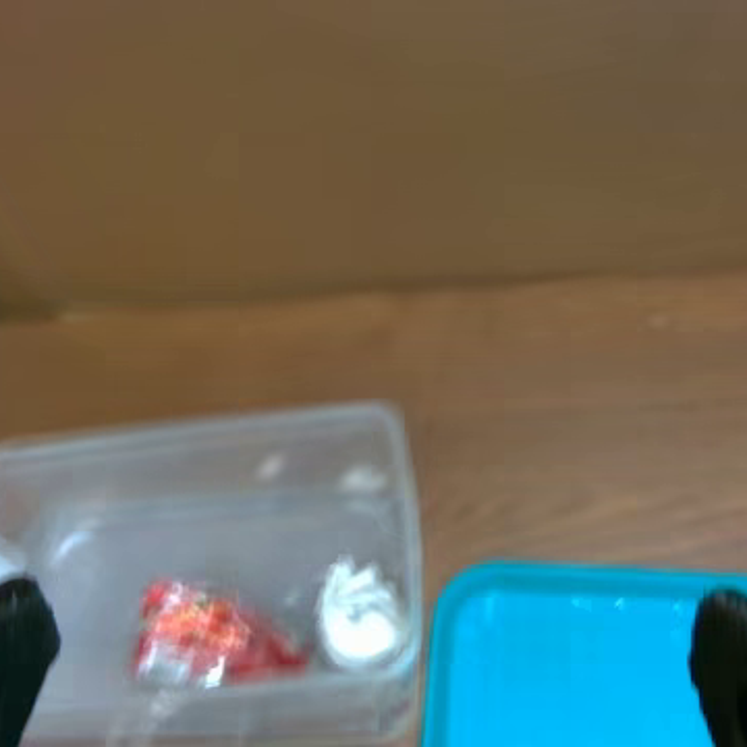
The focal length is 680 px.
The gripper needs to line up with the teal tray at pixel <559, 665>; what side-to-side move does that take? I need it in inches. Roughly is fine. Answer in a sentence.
The TCP must translate sideways to align with the teal tray at pixel <559, 665>, by 5 inches right.
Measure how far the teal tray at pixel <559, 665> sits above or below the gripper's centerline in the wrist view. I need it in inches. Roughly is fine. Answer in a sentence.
In the tool frame, the up-or-down offset from the tool line to the teal tray at pixel <559, 665> is 12 inches down.
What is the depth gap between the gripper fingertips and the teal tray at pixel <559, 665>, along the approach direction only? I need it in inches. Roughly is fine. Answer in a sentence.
Moving straight along its axis, the tool tip reaches the level of the teal tray at pixel <559, 665> after 10 inches.
